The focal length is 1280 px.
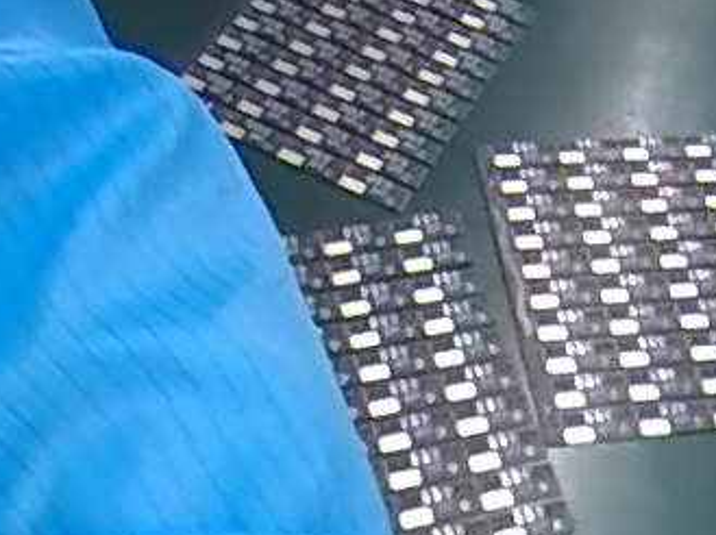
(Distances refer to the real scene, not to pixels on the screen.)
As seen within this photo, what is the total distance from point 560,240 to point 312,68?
0.097 meters

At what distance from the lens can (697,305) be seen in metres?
0.348

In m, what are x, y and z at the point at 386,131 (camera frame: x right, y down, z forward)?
(0.008, -0.041, 0.384)

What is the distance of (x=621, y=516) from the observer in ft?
1.020

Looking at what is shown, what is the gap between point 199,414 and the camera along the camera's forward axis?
24.0 centimetres

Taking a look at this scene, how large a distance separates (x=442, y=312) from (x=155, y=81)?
0.358 ft

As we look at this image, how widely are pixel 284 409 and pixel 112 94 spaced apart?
7.4 centimetres

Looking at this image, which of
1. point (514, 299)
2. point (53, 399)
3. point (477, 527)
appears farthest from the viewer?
point (514, 299)

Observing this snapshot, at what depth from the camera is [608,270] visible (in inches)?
13.91

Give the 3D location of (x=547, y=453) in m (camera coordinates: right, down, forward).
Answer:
(0.047, 0.046, 0.319)

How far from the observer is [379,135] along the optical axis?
0.383 m

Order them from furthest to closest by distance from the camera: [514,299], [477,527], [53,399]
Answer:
[514,299] > [477,527] > [53,399]

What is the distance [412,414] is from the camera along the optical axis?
324mm

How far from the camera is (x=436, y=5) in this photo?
0.411 m

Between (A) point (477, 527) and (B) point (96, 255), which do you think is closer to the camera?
(B) point (96, 255)

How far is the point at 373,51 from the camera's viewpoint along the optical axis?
0.404 meters

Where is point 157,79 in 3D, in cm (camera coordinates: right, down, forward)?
(-4.2, -4.0, 27.2)

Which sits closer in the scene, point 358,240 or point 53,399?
point 53,399

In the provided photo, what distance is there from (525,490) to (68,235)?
0.425 feet

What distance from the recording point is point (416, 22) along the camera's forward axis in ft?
1.350

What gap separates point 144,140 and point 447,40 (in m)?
0.165

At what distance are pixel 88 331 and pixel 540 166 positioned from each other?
0.573ft

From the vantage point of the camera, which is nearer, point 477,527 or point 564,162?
point 477,527
